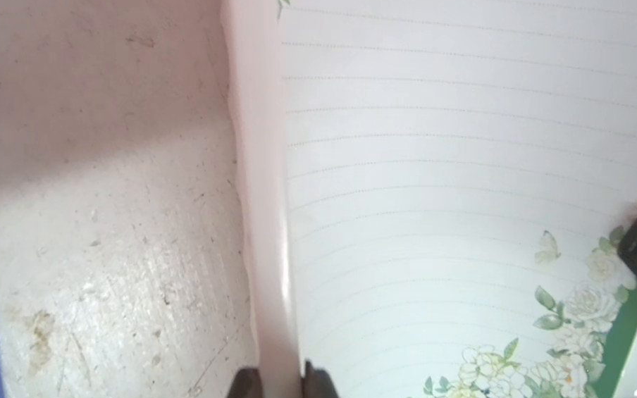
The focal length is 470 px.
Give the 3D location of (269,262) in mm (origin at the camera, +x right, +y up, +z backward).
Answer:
(-10, -11, -91)

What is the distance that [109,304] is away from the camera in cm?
14.9

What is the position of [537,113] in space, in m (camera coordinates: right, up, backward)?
(0.076, 0.030, -0.172)

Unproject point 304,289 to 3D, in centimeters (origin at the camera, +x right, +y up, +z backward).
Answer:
(-0.6, -2.8, -16.9)

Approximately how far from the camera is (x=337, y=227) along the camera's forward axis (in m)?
0.167

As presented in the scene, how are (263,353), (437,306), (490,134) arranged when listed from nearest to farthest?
1. (263,353)
2. (490,134)
3. (437,306)

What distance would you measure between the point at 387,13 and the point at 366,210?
6.3 centimetres

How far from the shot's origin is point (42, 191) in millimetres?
130

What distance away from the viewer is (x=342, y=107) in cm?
15.3

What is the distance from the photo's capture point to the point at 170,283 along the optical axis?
0.511 ft

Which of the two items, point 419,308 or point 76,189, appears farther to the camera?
point 419,308

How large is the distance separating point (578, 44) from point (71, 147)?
0.552ft

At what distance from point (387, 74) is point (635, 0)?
87mm

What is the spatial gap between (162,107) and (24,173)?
4.2cm

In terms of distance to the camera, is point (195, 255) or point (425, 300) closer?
point (195, 255)

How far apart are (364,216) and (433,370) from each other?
72 mm

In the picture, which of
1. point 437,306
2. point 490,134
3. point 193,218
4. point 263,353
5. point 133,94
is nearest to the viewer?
point 263,353

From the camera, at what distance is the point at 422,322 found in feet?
0.638

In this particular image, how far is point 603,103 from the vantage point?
0.173 m

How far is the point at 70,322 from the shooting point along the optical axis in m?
0.145

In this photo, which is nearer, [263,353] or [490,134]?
[263,353]

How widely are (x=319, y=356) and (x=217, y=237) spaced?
5.7cm

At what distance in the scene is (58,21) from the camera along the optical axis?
0.118 metres
